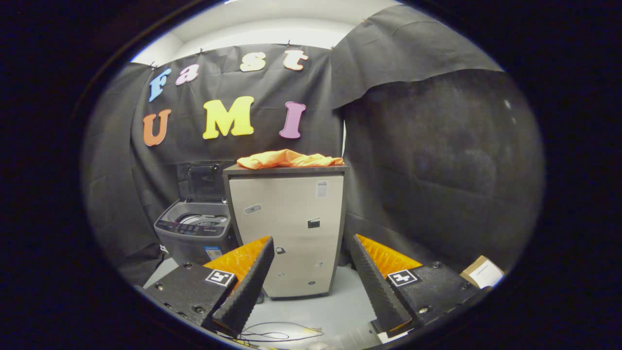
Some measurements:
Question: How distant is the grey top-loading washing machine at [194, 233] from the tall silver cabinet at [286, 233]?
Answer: 0.37 metres

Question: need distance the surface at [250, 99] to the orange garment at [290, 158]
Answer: 0.78 metres

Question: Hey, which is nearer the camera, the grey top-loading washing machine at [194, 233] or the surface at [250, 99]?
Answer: the grey top-loading washing machine at [194, 233]

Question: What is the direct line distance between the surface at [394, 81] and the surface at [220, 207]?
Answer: 1.03 metres

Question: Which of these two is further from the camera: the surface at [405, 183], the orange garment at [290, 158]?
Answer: the surface at [405, 183]

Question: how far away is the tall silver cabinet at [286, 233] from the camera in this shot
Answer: 0.48 metres

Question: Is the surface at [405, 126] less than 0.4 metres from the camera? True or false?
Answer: false

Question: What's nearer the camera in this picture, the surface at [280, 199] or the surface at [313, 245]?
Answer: the surface at [280, 199]

